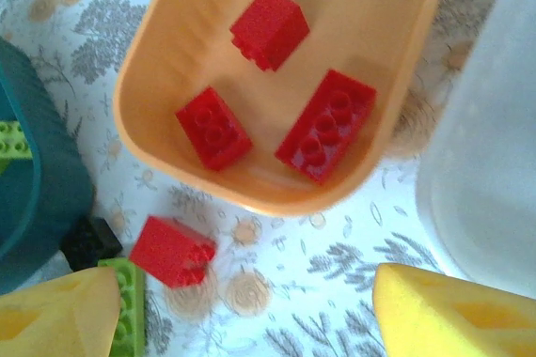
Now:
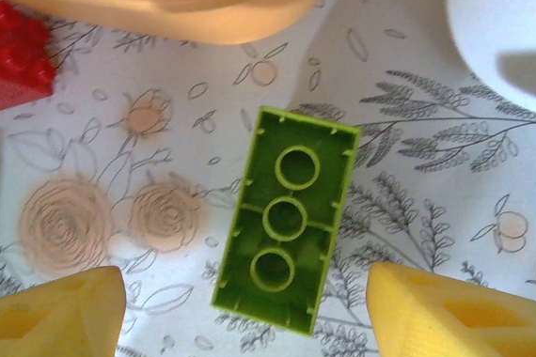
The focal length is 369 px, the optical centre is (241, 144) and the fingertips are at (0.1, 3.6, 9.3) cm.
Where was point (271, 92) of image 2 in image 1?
[320, 233]
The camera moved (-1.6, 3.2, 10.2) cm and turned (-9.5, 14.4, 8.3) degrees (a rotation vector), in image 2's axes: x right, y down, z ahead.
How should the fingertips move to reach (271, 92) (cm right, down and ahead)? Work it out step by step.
Match in image 1: (320, 233)
Lens distortion: small
With the camera's turn undone = (320, 233) rotated by (9.5, -14.4, -8.3) degrees = (233, 164)
Parallax in y = 164 − 92 = 72 px
Pixels from centre = 164 − 144 = 20 px
Depth = (focal length × move down − pixels from centre × move ahead) ÷ parallax = (369 × 3.2 − 20 × 10.2) ÷ 72 = (1180.8 − 204) ÷ 72 = 976.8 ÷ 72 = 13.6 cm
Right of the camera = (x − centre x) × depth ÷ focal length = (271 − 241) × 13.6 ÷ 369 = 1.1 cm
Down from the camera = (y − centre y) × depth ÷ focal length = (92 − 144) × 13.6 ÷ 369 = -1.9 cm
Offset = (right, down, depth) − fingertips = (1.1, -1.9, 13.6) − (0.1, 3.6, 9.3) = (1.0, -5.5, 4.3) cm
Between the fingers? no
